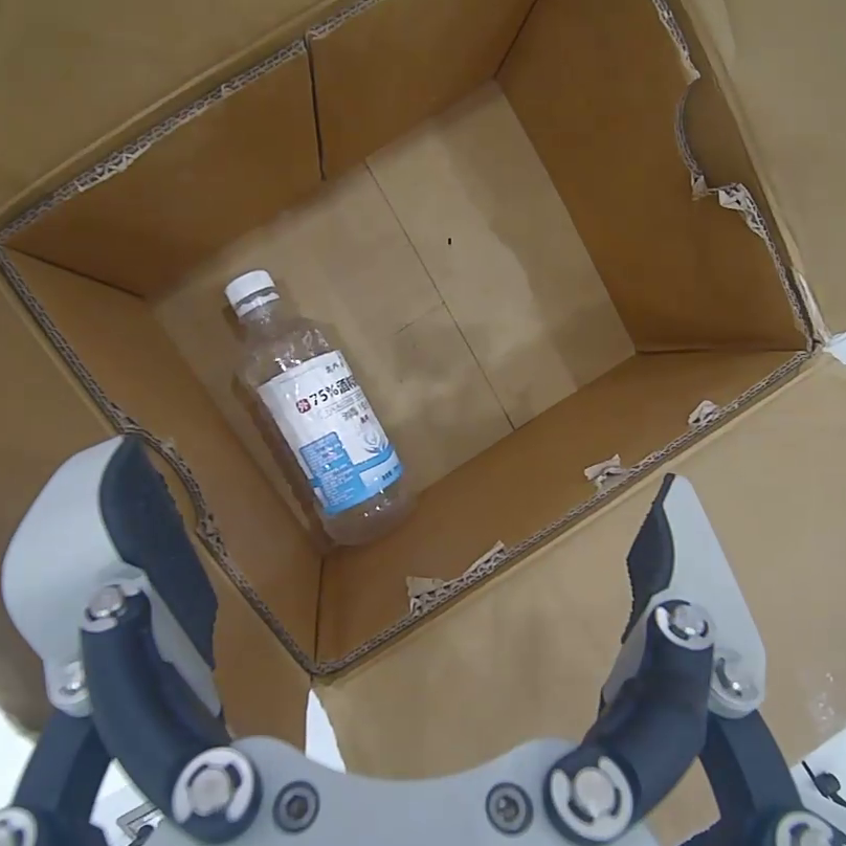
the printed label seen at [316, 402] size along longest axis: 3.6 inches.
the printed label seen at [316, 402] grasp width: 2.2 inches.
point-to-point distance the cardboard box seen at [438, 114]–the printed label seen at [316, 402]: 8.7 inches.
